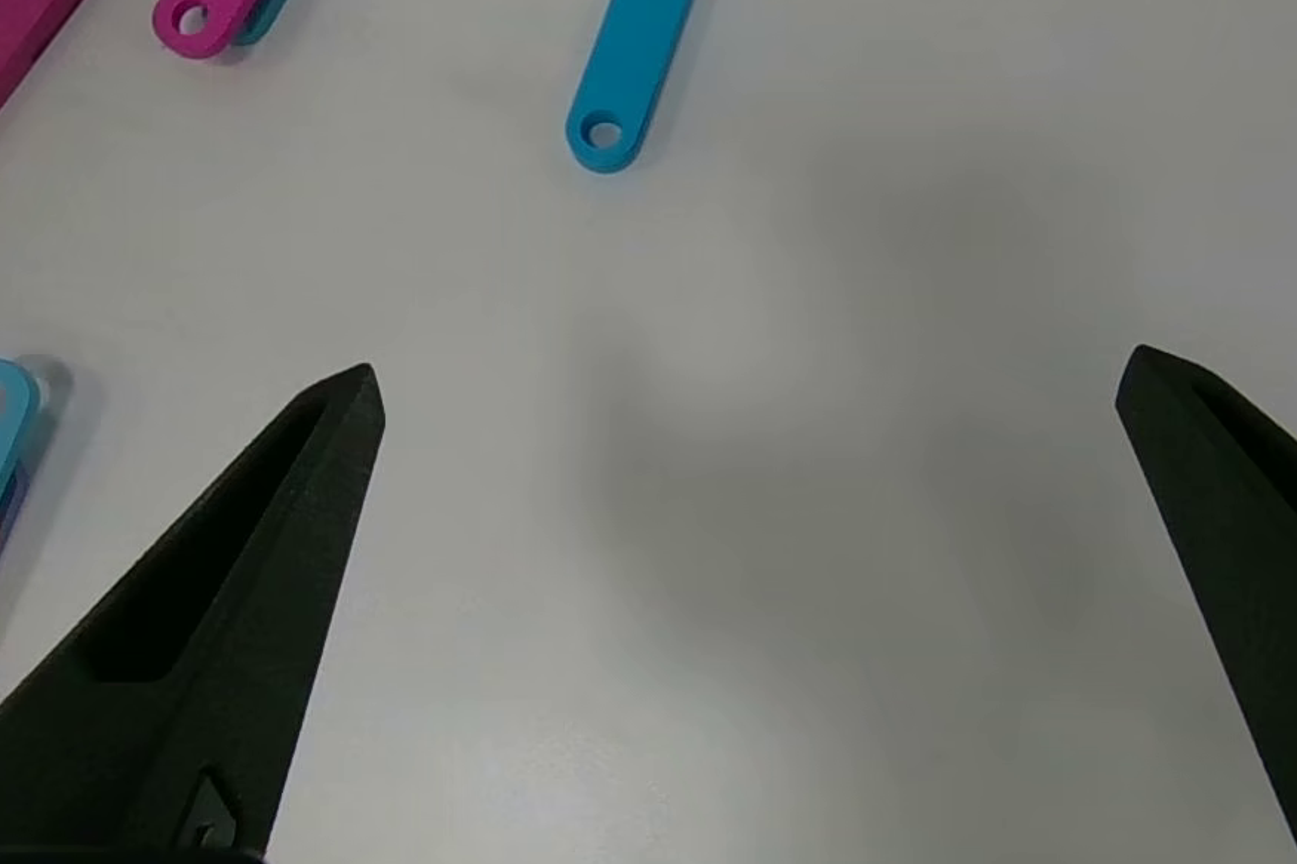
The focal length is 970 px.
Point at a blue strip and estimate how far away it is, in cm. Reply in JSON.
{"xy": [614, 107], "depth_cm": 22.8}
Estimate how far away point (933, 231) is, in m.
0.228
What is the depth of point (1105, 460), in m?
0.218
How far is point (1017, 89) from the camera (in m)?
0.232
